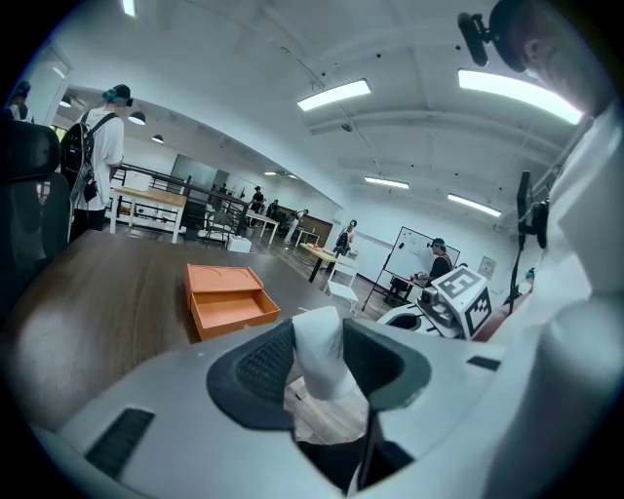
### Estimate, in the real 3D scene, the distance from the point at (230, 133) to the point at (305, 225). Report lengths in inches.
162in

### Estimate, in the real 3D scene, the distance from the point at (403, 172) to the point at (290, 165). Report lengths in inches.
125in

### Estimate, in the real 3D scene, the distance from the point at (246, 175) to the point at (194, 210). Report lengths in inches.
121in

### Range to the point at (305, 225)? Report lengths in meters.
5.96m

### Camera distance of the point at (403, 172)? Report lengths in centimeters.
354cm

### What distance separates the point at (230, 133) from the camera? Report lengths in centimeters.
236cm

